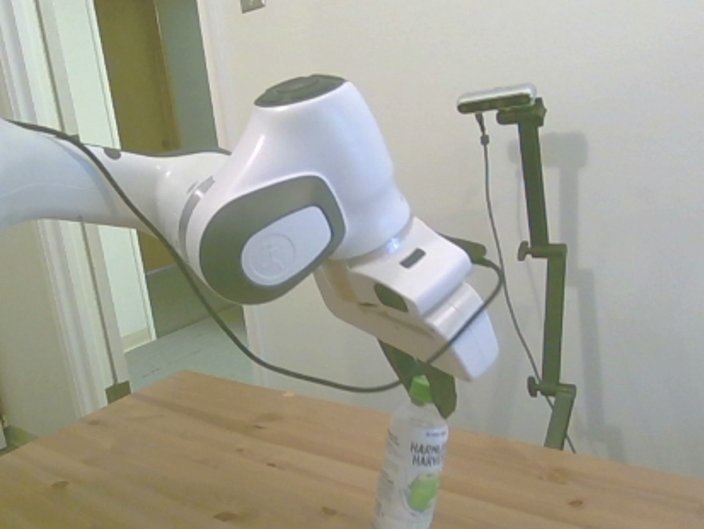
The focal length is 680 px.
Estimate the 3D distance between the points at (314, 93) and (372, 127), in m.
0.053
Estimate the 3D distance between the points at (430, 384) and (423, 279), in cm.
15.1
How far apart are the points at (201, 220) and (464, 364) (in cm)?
22.7
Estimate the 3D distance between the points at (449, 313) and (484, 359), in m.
0.052
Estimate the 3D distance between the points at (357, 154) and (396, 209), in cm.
6.2
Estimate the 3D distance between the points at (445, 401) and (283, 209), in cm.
27.9
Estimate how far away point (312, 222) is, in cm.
47.4
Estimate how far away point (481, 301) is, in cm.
51.6
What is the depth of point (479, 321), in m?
0.516
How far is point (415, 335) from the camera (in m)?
0.559
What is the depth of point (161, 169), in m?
0.552
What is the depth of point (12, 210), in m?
0.461
